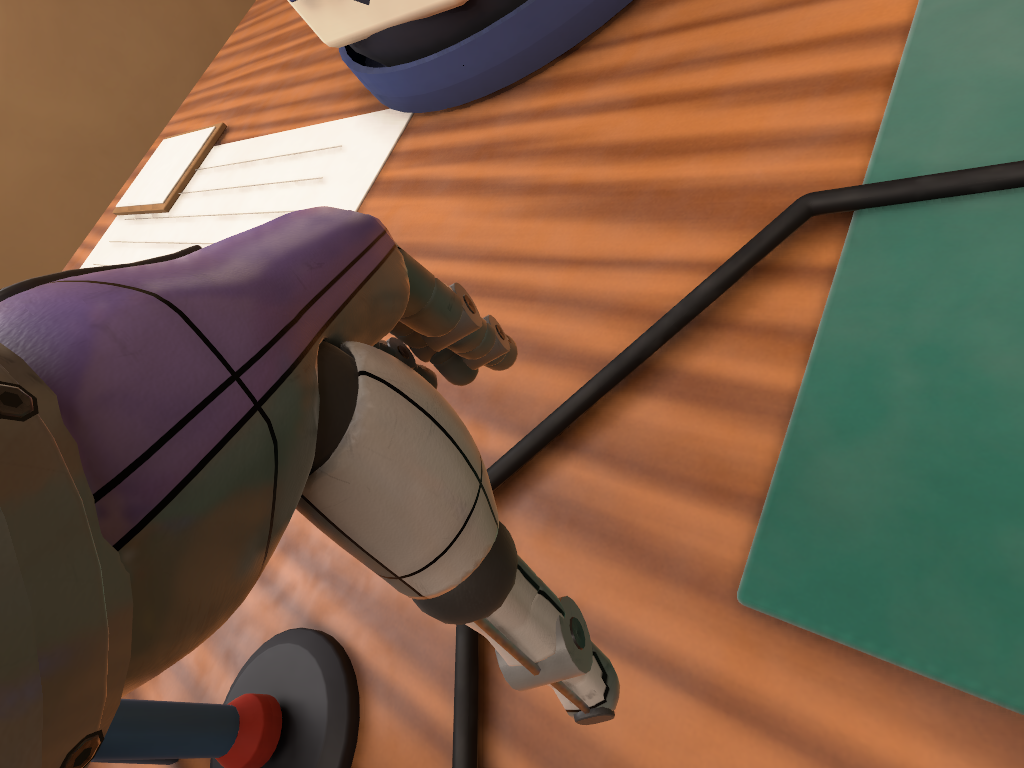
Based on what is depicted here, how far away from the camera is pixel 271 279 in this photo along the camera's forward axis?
0.279ft

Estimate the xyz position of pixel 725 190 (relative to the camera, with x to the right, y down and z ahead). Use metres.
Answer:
(0.127, -0.115, 0.351)

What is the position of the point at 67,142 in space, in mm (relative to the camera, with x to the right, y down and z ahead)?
(-1321, -718, 1749)

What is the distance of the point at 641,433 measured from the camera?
0.31 meters

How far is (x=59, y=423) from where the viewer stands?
5.3 cm

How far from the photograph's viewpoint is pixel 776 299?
30.1cm

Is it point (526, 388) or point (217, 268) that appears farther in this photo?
point (526, 388)

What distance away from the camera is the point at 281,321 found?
80 millimetres

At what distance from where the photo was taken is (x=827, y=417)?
0.835 ft

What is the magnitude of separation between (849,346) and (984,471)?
0.07 meters

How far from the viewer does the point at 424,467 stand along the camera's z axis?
0.304ft

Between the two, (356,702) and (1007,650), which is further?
(356,702)

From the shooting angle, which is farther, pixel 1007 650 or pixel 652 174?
pixel 652 174

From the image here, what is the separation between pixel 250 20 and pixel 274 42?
0.25 metres

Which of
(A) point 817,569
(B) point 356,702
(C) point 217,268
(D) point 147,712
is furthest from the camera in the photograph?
(B) point 356,702

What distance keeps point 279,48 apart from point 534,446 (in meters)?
0.97

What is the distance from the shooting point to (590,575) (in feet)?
0.94

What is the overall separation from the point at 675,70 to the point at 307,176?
17.01 inches

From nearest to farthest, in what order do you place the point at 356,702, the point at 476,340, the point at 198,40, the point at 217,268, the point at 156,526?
the point at 156,526 → the point at 217,268 → the point at 476,340 → the point at 356,702 → the point at 198,40

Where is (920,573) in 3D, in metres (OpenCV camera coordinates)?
(0.148, 0.069, 0.213)

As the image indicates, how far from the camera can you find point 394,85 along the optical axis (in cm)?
57.0

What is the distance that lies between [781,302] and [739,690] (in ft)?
0.60

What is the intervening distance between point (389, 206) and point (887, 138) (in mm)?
398
